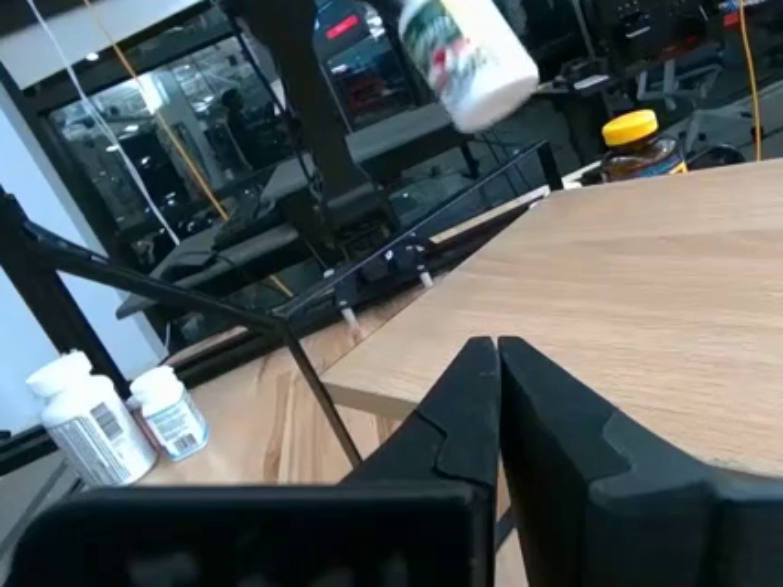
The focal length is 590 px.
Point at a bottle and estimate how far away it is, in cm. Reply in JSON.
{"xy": [474, 63], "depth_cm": 29.9}
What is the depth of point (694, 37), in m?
2.408
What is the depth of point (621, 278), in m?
0.234
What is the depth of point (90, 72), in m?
3.452
